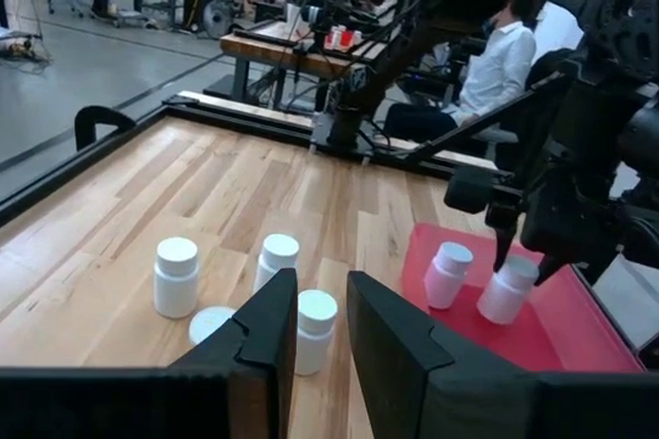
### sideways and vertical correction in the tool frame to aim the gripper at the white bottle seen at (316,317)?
0.010 meters right; 0.124 meters down

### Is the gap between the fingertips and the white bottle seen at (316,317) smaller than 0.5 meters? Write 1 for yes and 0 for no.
1

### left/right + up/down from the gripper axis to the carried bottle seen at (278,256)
0.023 meters left; 0.104 meters down

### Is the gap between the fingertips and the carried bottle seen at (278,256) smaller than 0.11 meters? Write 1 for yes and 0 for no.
0

